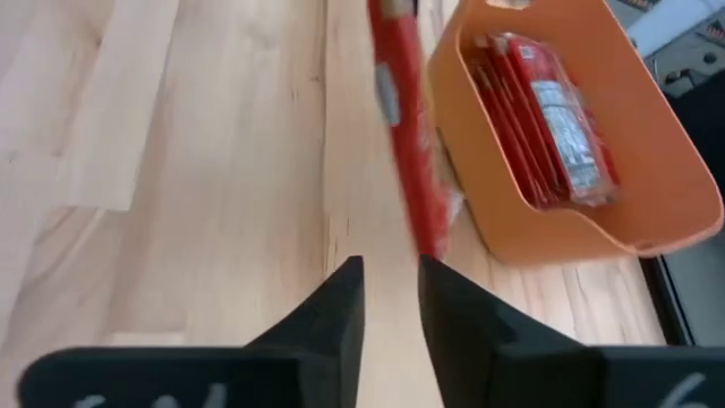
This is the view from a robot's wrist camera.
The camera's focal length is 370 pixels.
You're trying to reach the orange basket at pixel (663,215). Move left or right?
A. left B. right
B
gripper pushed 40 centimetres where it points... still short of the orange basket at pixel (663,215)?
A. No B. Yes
A
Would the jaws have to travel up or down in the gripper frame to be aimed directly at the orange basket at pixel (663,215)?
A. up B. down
B
